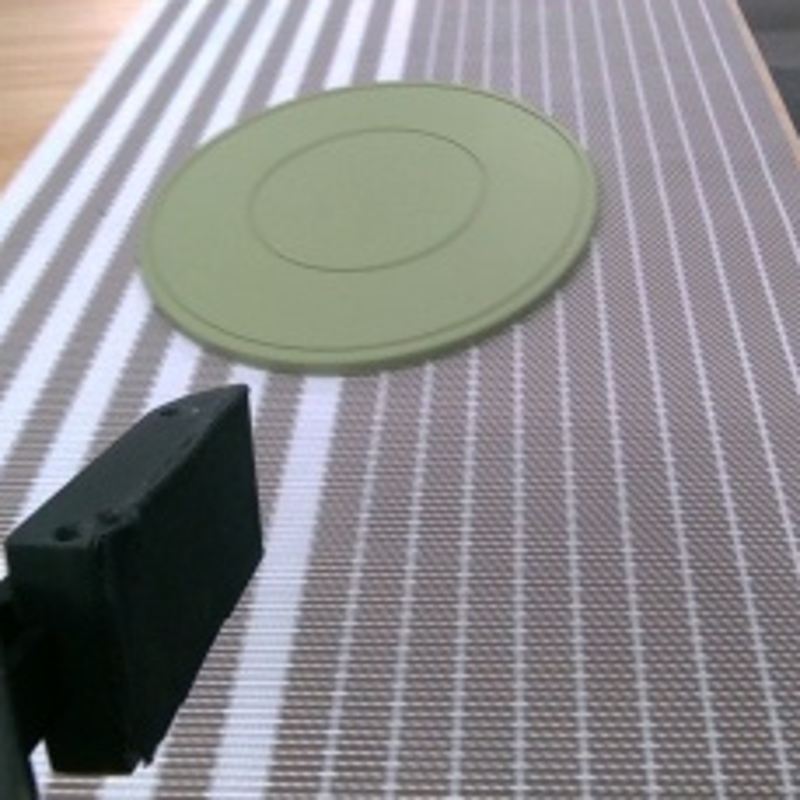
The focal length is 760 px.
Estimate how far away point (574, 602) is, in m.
0.171
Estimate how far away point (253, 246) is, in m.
0.254
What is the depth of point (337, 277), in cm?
24.2
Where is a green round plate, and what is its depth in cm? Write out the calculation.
Location: (368, 225)
Edges: (139, 260), (596, 195)
Apparent span = √((596 - 139)² + (260 - 195)²) = 462 px
True span ≈ 15.5 cm
Distance from the camera = focal length × true span / apparent span = 760 × 15.5 / 462 = 25.5 cm
